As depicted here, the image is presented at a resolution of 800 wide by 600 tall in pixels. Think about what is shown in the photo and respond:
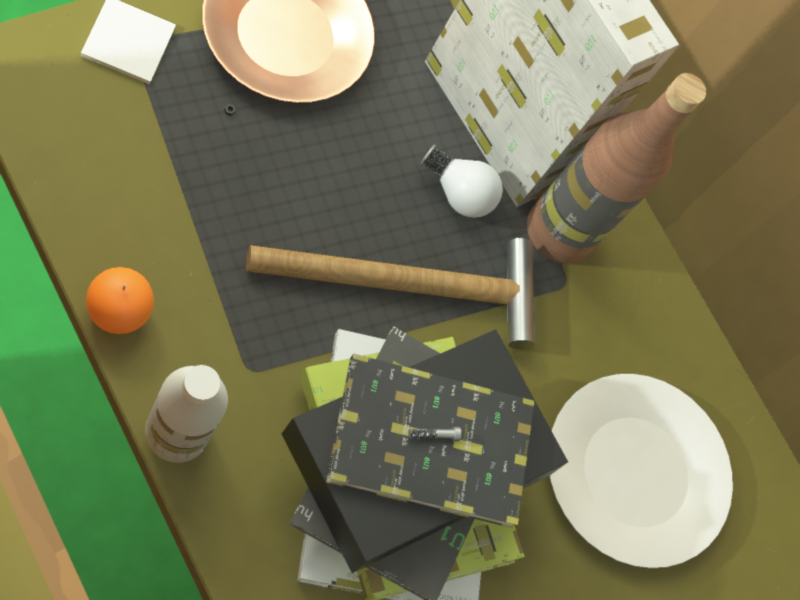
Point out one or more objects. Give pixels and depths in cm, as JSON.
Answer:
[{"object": "bottle", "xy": [611, 174], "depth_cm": 140.8}, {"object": "hammer", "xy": [420, 280], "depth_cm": 149.2}]

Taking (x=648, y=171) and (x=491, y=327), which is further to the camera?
(x=491, y=327)

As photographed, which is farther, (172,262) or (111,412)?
(111,412)

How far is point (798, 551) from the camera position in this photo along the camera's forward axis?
1.527 m

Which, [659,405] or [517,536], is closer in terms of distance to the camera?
[517,536]

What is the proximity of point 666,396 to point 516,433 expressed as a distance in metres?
0.239

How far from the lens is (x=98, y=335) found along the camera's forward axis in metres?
1.406

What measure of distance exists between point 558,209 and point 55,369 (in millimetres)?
1046

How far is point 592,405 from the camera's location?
59.44 inches

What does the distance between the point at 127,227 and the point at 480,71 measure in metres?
0.385

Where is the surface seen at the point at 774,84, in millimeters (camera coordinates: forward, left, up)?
(1786, -439, 253)

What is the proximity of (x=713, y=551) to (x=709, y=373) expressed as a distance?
18.7 cm

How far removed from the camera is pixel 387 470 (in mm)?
1316

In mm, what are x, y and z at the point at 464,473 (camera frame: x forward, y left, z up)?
(1335, -56, -152)

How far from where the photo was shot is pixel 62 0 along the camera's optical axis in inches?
99.10

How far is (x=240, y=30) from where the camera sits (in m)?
1.564

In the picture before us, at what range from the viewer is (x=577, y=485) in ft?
4.840

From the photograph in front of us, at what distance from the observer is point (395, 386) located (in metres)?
1.347
